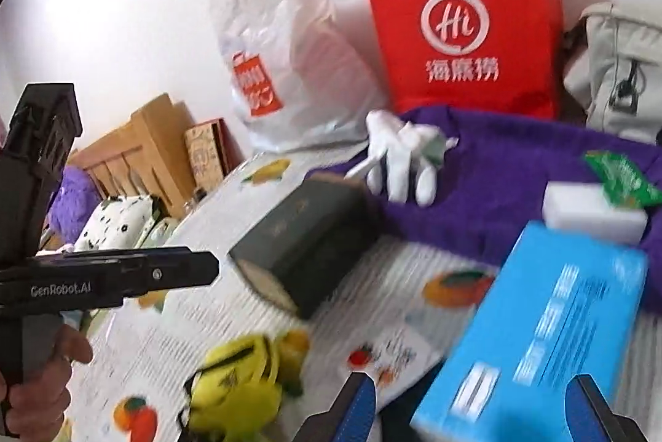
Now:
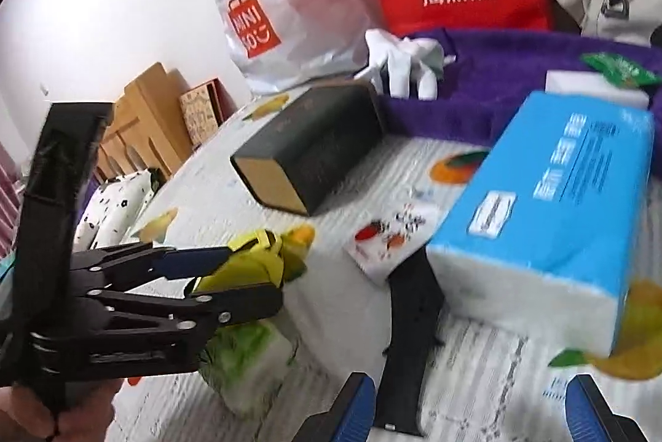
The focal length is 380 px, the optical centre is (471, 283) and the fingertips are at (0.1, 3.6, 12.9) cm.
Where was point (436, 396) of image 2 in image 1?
out of view
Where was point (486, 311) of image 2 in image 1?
out of view
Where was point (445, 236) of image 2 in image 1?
[428, 409]
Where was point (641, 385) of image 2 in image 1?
out of view
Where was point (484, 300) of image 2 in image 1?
out of view
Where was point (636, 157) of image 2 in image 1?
[622, 321]
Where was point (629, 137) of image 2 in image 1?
[618, 299]
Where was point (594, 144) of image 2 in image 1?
[581, 312]
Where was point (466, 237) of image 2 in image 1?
[447, 417]
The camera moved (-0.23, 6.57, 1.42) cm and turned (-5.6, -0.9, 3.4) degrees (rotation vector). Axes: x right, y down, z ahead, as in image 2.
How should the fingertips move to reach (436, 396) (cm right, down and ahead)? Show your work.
In image 1: out of view, so can't triangulate
Depth by eye ≈ 18.0 cm
Right of the camera ≈ -1.7 cm
Down from the camera ≈ 5.5 cm
From the fingertips = (right, down, depth) − fingertips = (-1.7, 5.5, 18.0) − (0.1, 3.6, 12.9) = (-1.8, 1.9, 5.1) cm
Would closing now pinch that exact spot? no
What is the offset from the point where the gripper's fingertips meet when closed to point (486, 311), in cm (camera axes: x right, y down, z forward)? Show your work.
In image 1: out of view, so can't triangulate
Depth by eye ≈ 18.9 cm
Right of the camera = (x − centre x) × depth / focal length = (486 − 471) × 18.9 / 380 = 0.7 cm
Down from the camera = (y − centre y) × depth / focal length = (311 − 283) × 18.9 / 380 = 1.4 cm
From the fingertips = (right, down, depth) − fingertips = (0.7, 1.4, 18.9) − (0.1, 3.6, 12.9) = (0.6, -2.2, 6.0) cm
Would closing now pinch that exact spot? no
